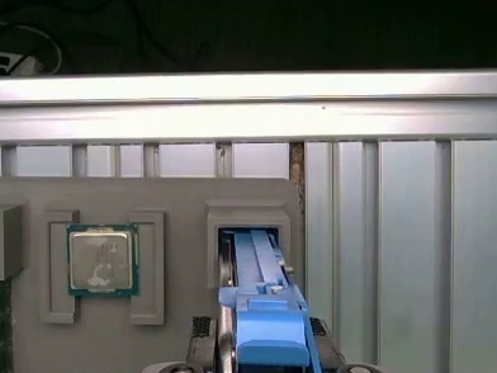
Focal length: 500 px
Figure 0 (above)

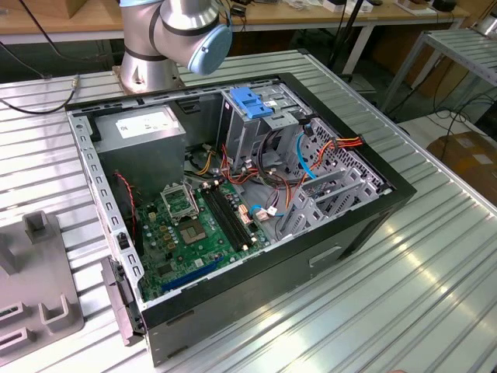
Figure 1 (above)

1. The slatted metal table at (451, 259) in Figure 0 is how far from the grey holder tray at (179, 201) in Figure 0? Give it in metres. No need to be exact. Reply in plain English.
Looks like 0.15 meters.
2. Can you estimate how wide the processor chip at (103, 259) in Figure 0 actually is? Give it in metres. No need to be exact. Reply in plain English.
About 0.04 meters across.
